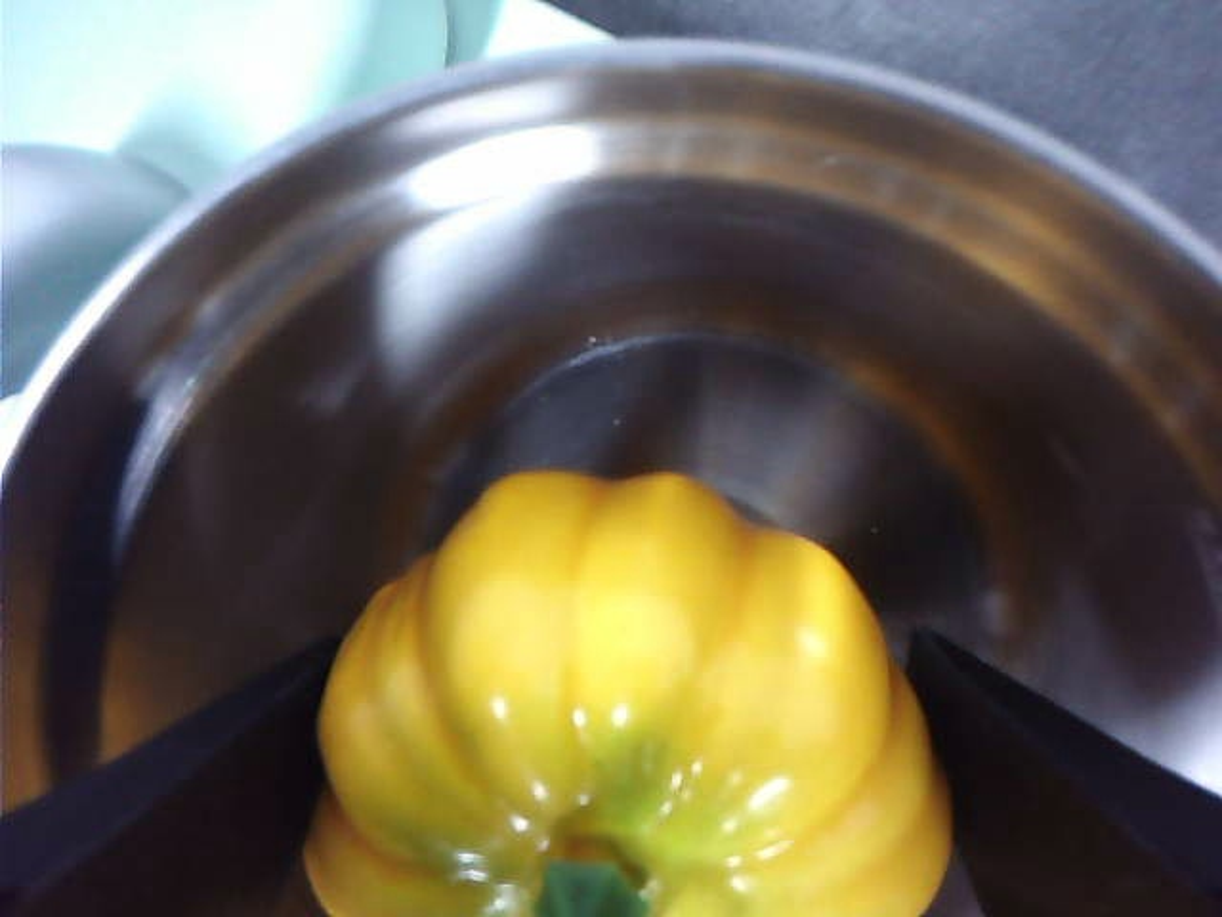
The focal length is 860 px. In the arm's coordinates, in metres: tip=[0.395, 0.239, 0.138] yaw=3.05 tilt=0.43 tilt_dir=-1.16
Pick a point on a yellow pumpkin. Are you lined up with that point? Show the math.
Yellow pumpkin: at (629, 709)
Spot straight below the gripper: (633, 662)
Offset right in the picture ≈ 0.007 m
Offset up in the picture ≈ 0.004 m
Picture right, in the arm's axes = (cos(yaw), sin(yaw)) = (cos(3.05), sin(3.05)) = (-0.996, 0.091)
Picture up, in the arm's axes = (-sin(yaw), cos(yaw)) = (-0.091, -0.996)
Move = offset right · picture right + offset up · picture up = 0.007 · (-0.996, 0.091) + 0.004 · (-0.091, -0.996) = (-0.007, -0.003) m
New position = tip + move = (0.395, 0.239) + (-0.007, -0.003) = (0.388, 0.236) m
Length of the move = √((-0.007)² + (-0.003)²) = 0.008 m
Lined up (within 0.02 m)? 0.008 < 0.02, so yes
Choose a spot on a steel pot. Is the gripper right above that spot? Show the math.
Steel pot: at (629, 211)
Spot straight below the gripper: (633, 662)
Offset right in the picture ≈ -0.002 m
Offset up in the picture ≈ 0.065 m
Picture right, in the arm's axes = (cos(yaw), sin(yaw)) = (cos(3.05), sin(3.05)) = (-0.996, 0.091)
Picture up, in the arm's axes = (-sin(yaw), cos(yaw)) = (-0.091, -0.996)
Move = offset right · picture right + offset up · picture up = -0.002 · (-0.996, 0.091) + 0.065 · (-0.091, -0.996) = (-0.004, -0.065) m
New position = tip + move = (0.395, 0.239) + (-0.004, -0.065) = (0.391, 0.174) m
Length of the move = √((-0.004)² + (-0.065)²) = 0.065 m
Lined up (within 0.02 m)? 0.065 ≥ 0.02, so no
